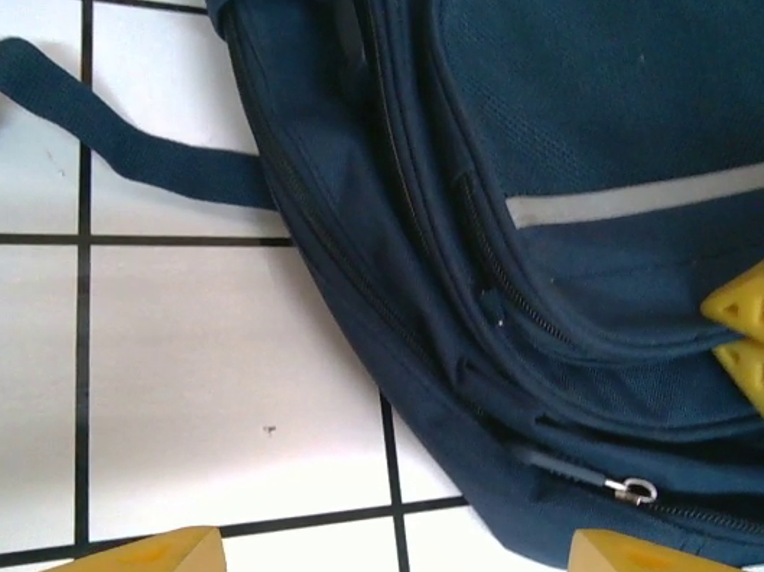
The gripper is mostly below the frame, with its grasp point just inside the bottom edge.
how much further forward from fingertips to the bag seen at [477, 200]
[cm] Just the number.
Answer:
9.2
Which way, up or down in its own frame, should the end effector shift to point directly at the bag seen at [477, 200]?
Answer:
up
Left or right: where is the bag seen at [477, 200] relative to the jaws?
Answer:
right
